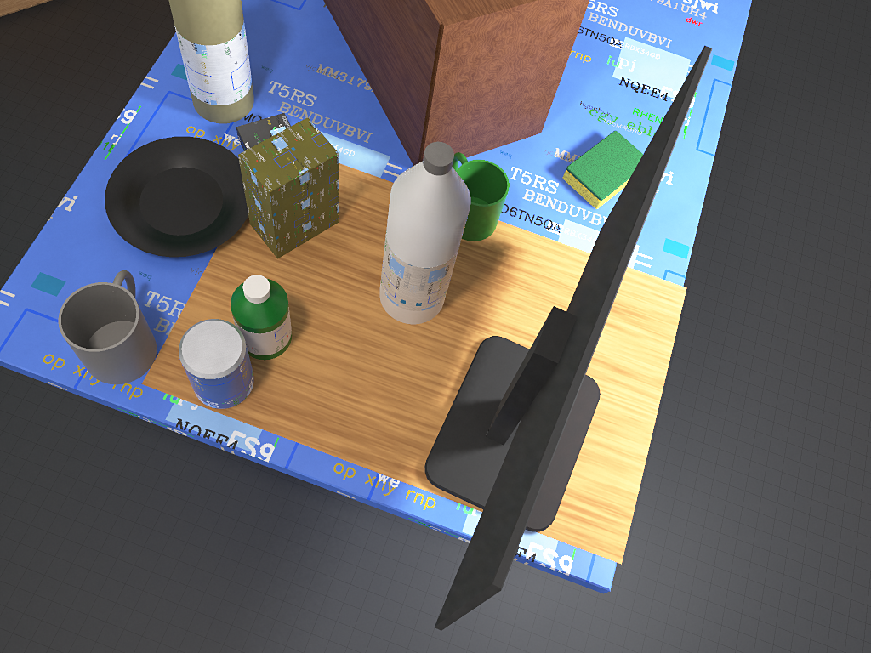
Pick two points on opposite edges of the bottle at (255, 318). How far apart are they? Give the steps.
Real size ≈ 6.3 cm
Edges: (235, 323), (289, 310)
Size in the image = √((289 − 235)² + (323 − 310)²) = 56 px
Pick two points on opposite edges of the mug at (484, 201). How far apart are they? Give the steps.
Real size ≈ 10.5 cm
Edges: (478, 159), (489, 235)
Size in the image = √((489 − 478)² + (235 − 159)²) = 77 px
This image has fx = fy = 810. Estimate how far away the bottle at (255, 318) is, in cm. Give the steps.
Distance from the camera = focal length × real size ÷ size in the image = 810 × 6.3 ÷ 56 = 91.1 cm
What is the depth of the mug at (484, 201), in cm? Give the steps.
Distance from the camera = focal length × real size ÷ size in the image = 810 × 10.5 ÷ 77 = 110.5 cm
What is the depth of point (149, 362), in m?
1.00
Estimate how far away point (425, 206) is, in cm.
84.8
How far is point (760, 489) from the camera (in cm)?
184.6
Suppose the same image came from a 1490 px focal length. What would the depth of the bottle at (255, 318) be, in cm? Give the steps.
Distance from the camera = focal length × real size ÷ size in the image = 1490 × 6.3 ÷ 56 = 167.6 cm
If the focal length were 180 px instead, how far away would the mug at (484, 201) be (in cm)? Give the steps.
Distance from the camera = focal length × real size ÷ size in the image = 180 × 10.5 ÷ 77 = 24.5 cm
